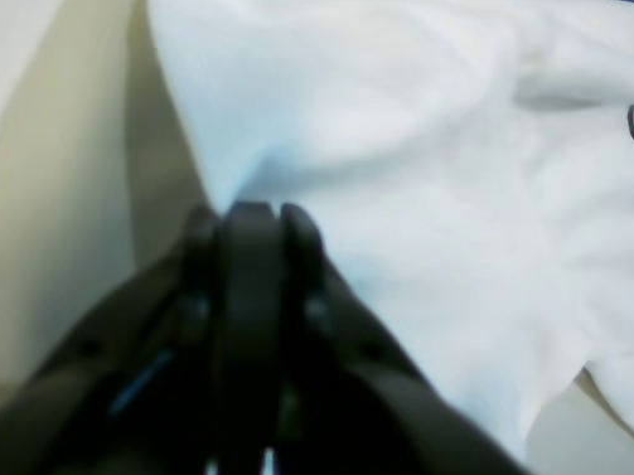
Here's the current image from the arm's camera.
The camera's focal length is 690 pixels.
**Question:** For my depth test, please say which of point (276, 4) and point (167, 306) is the farther object.
A. point (167, 306)
B. point (276, 4)
**Answer:** B. point (276, 4)

**Question:** Quick one: point (351, 88) nearer the lens than point (251, 331)?
A. Yes
B. No
**Answer:** B. No

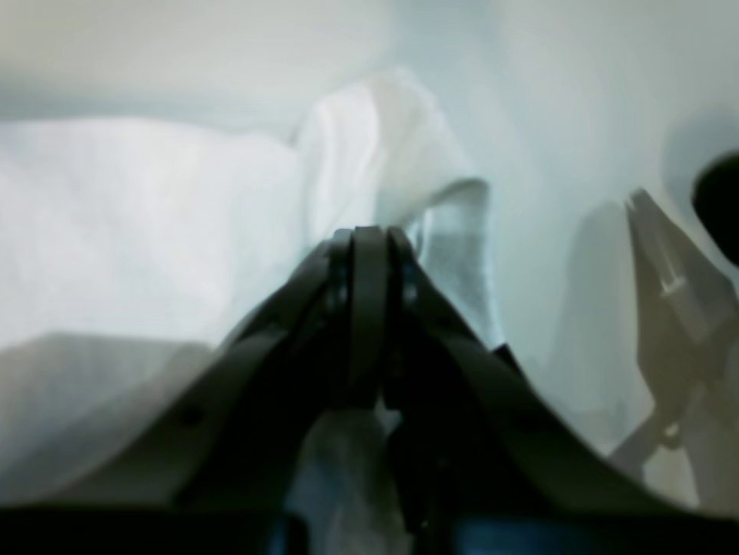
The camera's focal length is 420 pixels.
**Question:** For my depth test, please say which of point (516, 43) and point (653, 104) is the farther object.
A. point (516, 43)
B. point (653, 104)
**Answer:** B. point (653, 104)

**Question:** Quick one: point (68, 182) nearer the lens than point (666, 286)?
A. Yes
B. No
**Answer:** A. Yes

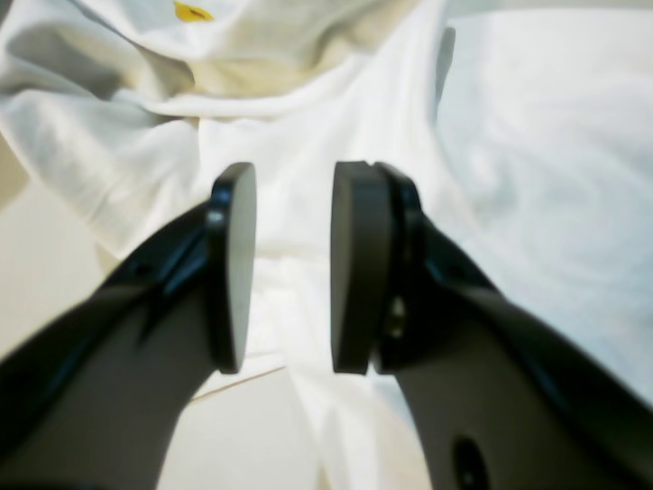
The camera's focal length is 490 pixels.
**Question:** For my depth test, please say which of point (371, 420) and point (51, 361) is the farther object.
A. point (371, 420)
B. point (51, 361)
**Answer:** A. point (371, 420)

**Question:** Quick one: point (453, 215) nearer the lens than point (164, 262)?
A. No
B. Yes
**Answer:** A. No

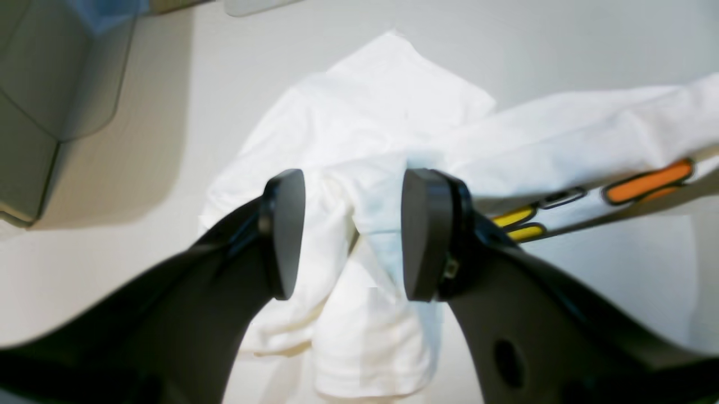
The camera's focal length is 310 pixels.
**Question:** For my depth test, please say which of point (415, 62) and point (358, 370) is the farther object.
A. point (415, 62)
B. point (358, 370)
**Answer:** A. point (415, 62)

**Question:** Quick one: point (299, 349) nearer the lens than point (433, 72)?
A. Yes
B. No
**Answer:** A. Yes

